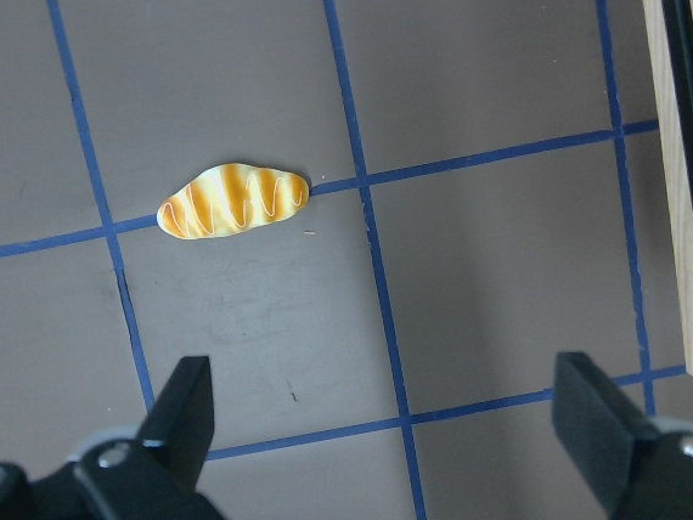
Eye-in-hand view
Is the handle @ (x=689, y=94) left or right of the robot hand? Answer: right
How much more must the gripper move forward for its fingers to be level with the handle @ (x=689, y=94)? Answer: 0.167 meters
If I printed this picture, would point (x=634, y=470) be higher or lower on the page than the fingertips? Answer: lower
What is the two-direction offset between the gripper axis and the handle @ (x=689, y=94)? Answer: 0.171 meters to the right, 0.078 meters up
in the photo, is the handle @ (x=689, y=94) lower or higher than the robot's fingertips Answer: higher
